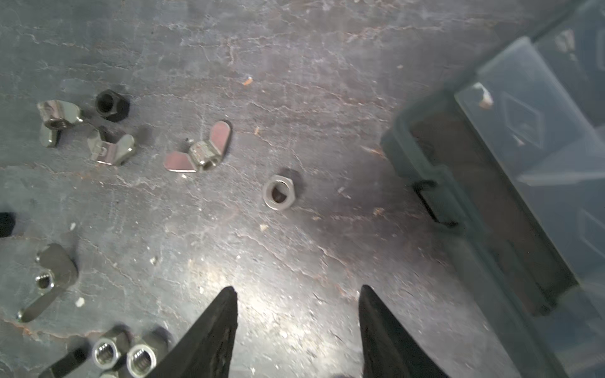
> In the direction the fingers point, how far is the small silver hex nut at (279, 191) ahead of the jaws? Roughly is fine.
Something like 0.08 m.
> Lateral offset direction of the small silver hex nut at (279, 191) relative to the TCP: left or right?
The answer is left.
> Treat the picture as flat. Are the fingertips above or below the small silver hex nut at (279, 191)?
The fingertips appear below the small silver hex nut at (279, 191) in the picture.
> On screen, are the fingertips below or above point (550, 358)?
In the frame, the fingertips are above point (550, 358).
